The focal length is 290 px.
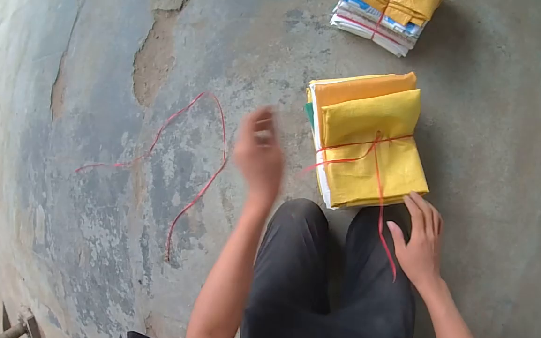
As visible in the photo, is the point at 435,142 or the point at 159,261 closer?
the point at 435,142

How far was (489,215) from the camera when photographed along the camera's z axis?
64.3 cm

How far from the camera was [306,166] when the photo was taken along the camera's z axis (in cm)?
75.9

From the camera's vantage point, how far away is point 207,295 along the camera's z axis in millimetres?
402

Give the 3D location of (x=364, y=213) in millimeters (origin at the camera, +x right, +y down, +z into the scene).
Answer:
(229, 108, 672)

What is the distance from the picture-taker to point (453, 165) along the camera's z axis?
2.194 ft

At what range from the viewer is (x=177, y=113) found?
2.816 ft

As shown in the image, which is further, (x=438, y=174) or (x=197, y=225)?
(x=197, y=225)

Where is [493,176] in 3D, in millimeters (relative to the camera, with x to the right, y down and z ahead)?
(627, 8, 636)

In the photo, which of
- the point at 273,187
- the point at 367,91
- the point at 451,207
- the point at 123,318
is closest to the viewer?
the point at 273,187

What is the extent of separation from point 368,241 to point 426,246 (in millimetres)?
181

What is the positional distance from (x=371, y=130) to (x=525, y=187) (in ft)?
1.89

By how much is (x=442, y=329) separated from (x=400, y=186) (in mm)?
292

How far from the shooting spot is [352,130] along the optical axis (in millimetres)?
536

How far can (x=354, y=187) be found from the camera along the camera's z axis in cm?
55.0

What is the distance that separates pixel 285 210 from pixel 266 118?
0.29m

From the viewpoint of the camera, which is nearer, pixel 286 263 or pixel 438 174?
pixel 286 263

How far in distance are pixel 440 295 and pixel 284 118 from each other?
57.9cm

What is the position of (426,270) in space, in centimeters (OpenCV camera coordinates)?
(26.9, 17.8, 42.6)

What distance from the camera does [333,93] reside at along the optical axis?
1.725 ft

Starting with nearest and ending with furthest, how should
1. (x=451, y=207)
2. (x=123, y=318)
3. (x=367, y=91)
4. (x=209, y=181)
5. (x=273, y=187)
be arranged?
(x=273, y=187)
(x=367, y=91)
(x=451, y=207)
(x=209, y=181)
(x=123, y=318)

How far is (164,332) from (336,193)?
870 millimetres

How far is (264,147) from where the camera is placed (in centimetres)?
43.7
